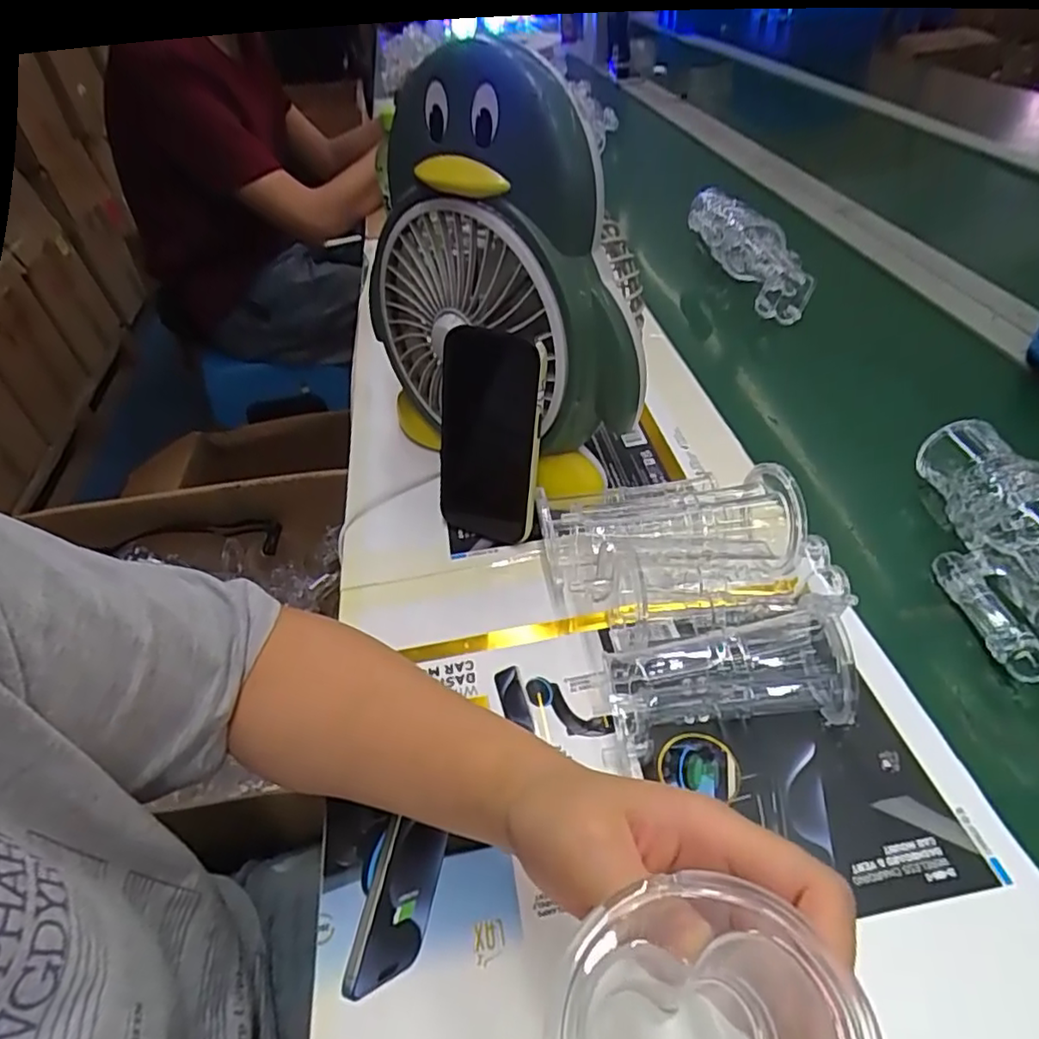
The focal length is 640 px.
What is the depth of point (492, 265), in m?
0.409
